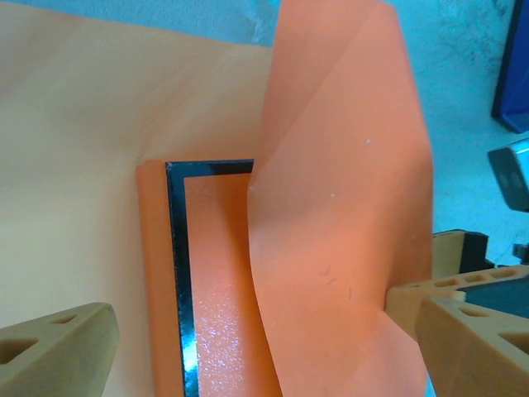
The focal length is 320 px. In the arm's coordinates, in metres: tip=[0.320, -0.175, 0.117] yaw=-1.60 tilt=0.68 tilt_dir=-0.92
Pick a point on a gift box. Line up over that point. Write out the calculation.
Gift box: at (213, 273)
Going straight down, the gripper lands at: (221, 285)
Gap right in the image: about -0.003 m
Gap up in the image: about 0.005 m
Image right, in the arm's axes = (cos(yaw), sin(yaw)) = (cos(-1.60), sin(-1.60)) = (-0.029, -1.000)
Image up, in the arm's axes = (-sin(yaw), cos(yaw)) = (1.000, -0.029)
Move = gap right * image right + gap up * image up = -0.003 * (-0.029, -1.000) + 0.005 * (1.000, -0.029) = (0.005, 0.003) m
Target = tip + move = (0.320, -0.175) + (0.005, 0.003) = (0.325, -0.172) m
Length of the move = sqrt(0.005^2 + 0.003^2) = 0.006 m
Lined up before the move (within 0.02 m)? 0.006 < 0.02, so yes
